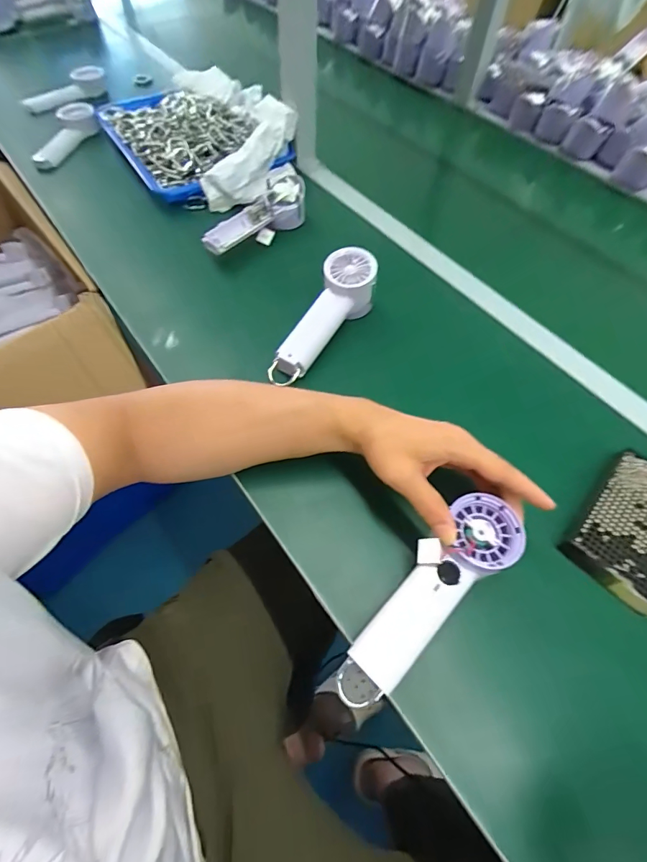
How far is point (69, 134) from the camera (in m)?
0.726
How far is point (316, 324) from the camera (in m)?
0.461
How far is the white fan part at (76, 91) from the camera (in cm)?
79.5
